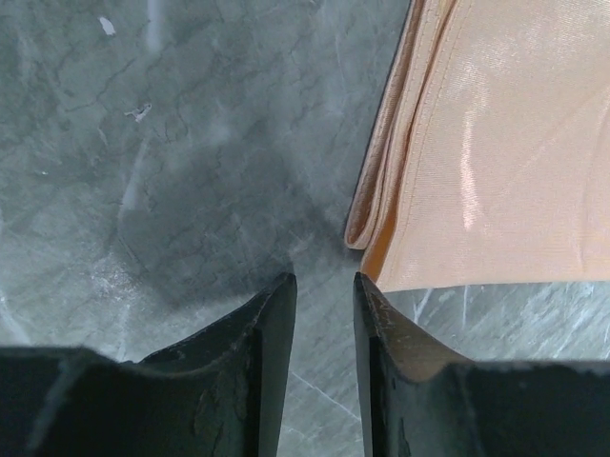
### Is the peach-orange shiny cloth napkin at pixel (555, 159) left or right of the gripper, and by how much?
Right: 10.3 centimetres.

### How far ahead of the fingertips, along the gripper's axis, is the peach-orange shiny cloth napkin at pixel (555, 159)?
6.2 centimetres.

